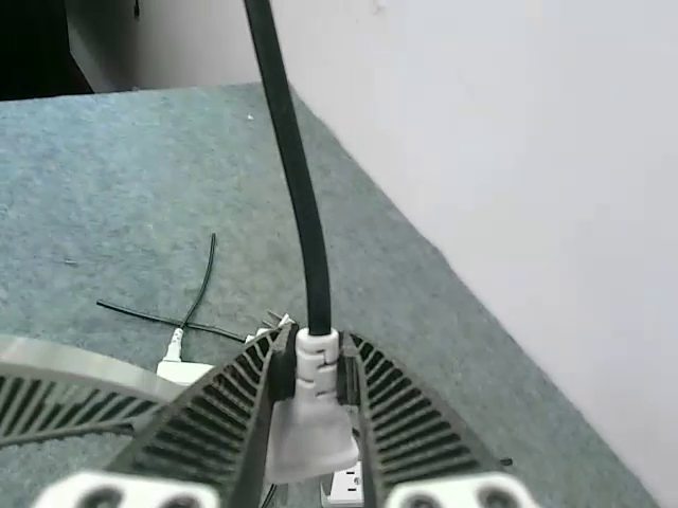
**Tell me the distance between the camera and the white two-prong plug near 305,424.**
125 mm

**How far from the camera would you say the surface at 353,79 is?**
647 mm

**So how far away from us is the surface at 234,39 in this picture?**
852 mm

